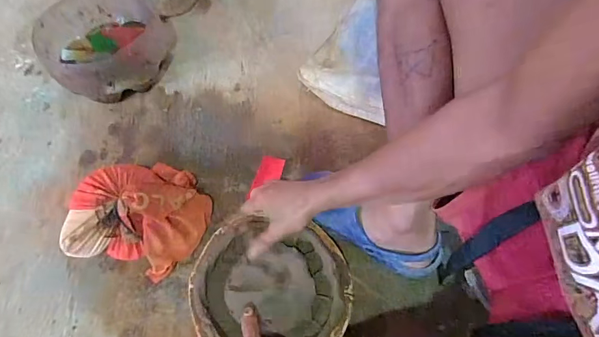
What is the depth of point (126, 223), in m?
0.571
